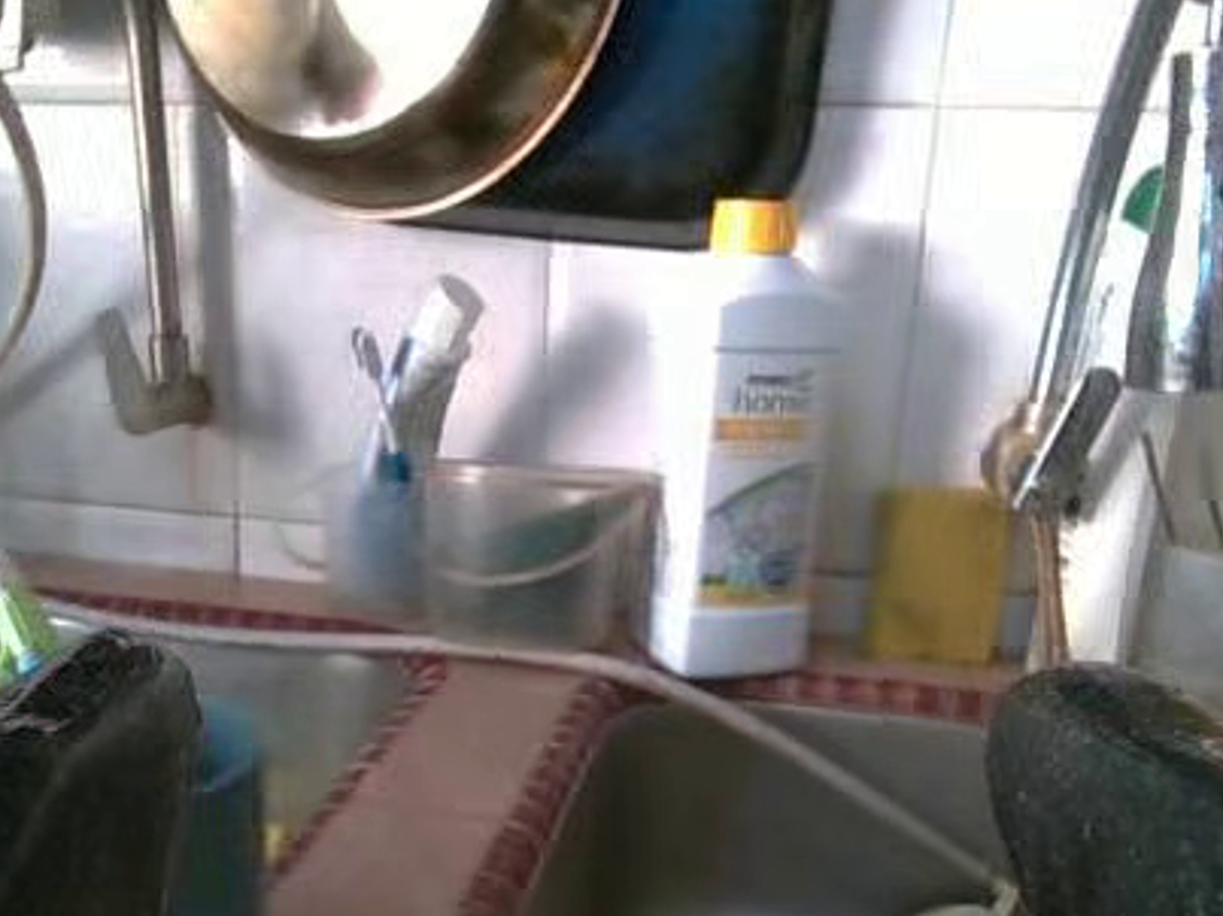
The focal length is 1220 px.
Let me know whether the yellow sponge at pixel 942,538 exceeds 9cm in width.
No.
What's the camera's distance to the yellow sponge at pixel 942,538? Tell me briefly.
From the lens, the yellow sponge at pixel 942,538 is about 62.5cm away.
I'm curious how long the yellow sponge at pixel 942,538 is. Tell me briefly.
Taking its longest dimension, the yellow sponge at pixel 942,538 measures about 8.9cm.
